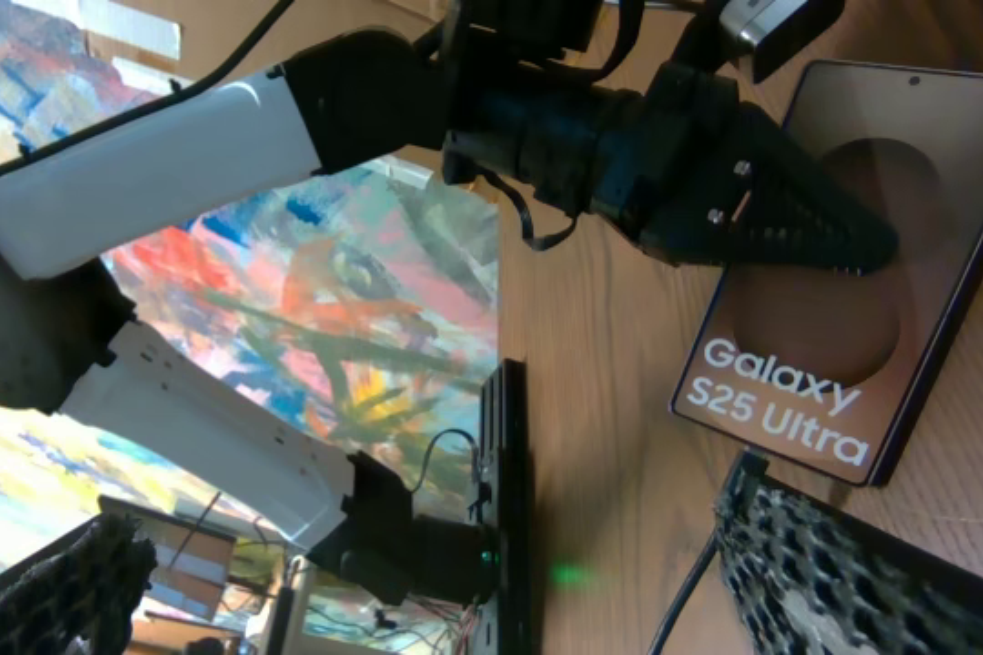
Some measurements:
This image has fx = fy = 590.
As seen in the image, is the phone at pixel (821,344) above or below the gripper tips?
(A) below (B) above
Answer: (B) above
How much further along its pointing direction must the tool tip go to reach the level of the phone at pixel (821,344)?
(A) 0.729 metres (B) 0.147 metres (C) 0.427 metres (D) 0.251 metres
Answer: (B) 0.147 metres
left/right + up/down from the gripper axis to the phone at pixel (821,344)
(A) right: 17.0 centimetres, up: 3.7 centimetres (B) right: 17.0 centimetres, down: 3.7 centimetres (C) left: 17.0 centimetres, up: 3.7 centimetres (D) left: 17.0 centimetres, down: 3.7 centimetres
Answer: (B) right: 17.0 centimetres, down: 3.7 centimetres
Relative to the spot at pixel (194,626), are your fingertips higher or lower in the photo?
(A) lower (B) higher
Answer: (B) higher
